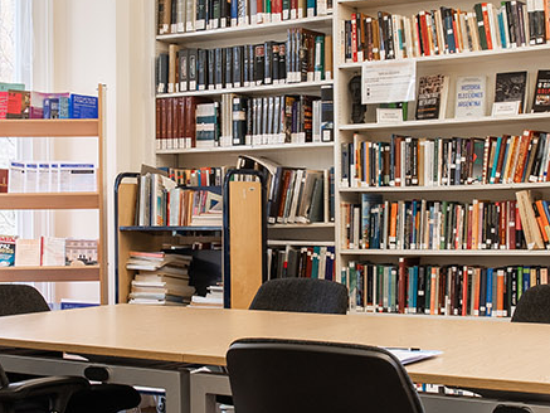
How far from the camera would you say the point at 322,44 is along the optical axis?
5.56 metres

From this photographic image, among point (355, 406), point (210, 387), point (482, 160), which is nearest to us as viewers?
point (355, 406)

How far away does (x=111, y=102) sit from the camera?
19.1 feet

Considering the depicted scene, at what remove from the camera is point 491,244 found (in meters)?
5.04

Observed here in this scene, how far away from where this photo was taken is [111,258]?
5.96 metres

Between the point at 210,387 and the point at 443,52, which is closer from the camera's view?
the point at 210,387

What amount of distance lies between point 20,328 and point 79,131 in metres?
2.06

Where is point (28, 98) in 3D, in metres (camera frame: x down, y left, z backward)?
(-0.51, 1.16, -5.28)

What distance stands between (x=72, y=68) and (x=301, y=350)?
166 inches

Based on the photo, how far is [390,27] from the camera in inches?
210

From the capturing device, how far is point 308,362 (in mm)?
2119

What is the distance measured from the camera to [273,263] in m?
5.70

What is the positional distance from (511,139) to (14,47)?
2.68 m

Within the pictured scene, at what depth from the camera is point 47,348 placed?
299cm

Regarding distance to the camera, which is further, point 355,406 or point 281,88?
point 281,88

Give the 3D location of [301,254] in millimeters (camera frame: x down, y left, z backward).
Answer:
(239, -126, -5589)

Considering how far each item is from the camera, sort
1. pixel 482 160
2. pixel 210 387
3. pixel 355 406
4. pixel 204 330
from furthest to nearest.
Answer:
pixel 482 160 > pixel 204 330 > pixel 210 387 > pixel 355 406

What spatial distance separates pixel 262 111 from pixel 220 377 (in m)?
3.04

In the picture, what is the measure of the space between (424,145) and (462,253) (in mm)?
527

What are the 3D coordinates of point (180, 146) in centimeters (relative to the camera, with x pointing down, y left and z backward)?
(-31, 50, -591)

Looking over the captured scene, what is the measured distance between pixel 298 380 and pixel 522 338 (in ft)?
3.62

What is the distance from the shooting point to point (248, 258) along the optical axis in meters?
5.23
